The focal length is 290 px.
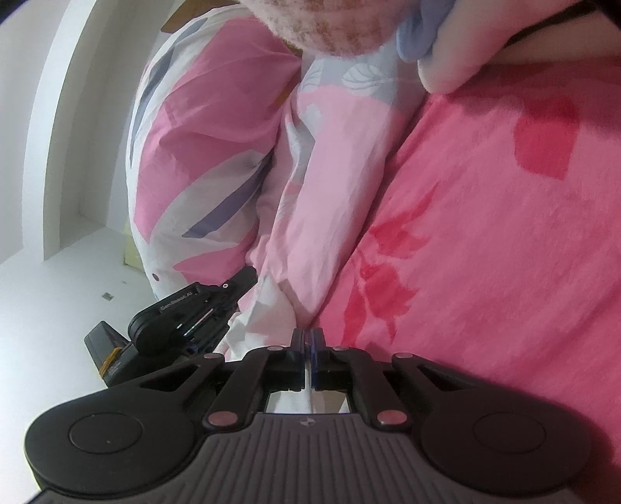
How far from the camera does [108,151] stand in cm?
210.8

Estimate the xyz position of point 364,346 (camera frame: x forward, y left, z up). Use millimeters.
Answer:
(169, -34, -49)

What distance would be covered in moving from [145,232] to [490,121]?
0.523m

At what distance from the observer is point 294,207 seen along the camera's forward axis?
1.080 feet

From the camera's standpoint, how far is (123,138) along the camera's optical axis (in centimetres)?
207.4

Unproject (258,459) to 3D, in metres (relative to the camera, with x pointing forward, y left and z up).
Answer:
(0.045, 0.009, -0.036)

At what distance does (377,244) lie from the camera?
21.1 centimetres

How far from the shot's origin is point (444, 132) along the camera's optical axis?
6.39 inches

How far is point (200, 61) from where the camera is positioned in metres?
0.307

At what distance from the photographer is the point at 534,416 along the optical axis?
0.046 metres

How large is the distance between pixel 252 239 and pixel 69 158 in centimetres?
257.2

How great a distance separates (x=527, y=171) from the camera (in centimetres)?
8.6

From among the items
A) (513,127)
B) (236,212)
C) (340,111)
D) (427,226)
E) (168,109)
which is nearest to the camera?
(513,127)

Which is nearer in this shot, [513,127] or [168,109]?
[513,127]

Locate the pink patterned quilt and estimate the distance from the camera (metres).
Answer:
[202,155], 0.366 metres

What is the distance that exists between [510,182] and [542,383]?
0.080 m

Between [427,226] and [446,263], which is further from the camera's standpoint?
[427,226]

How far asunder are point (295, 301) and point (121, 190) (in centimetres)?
279.4
